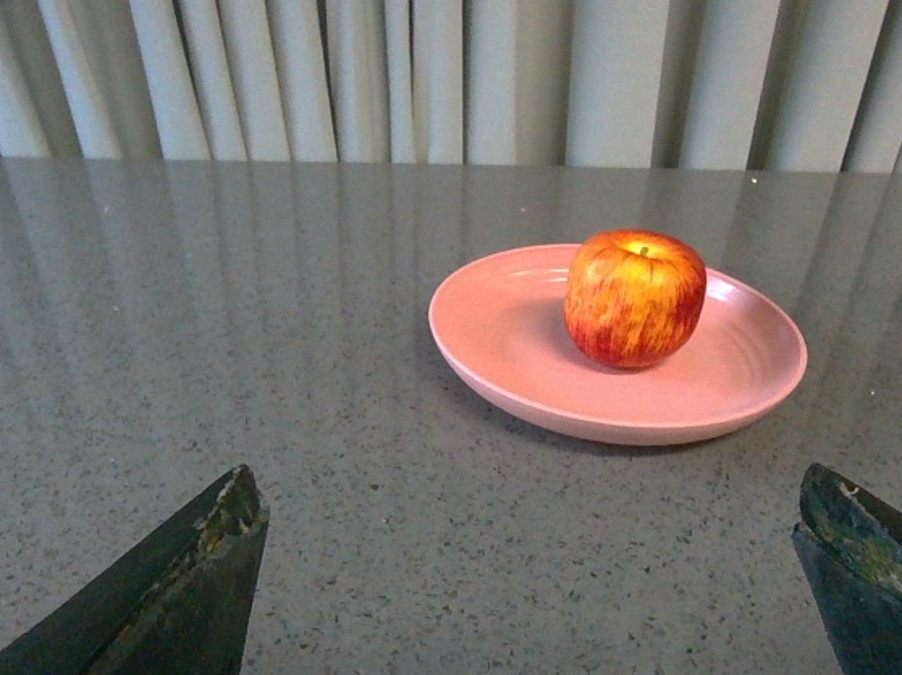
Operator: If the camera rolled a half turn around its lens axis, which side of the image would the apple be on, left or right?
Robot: left
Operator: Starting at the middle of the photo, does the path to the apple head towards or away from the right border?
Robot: towards
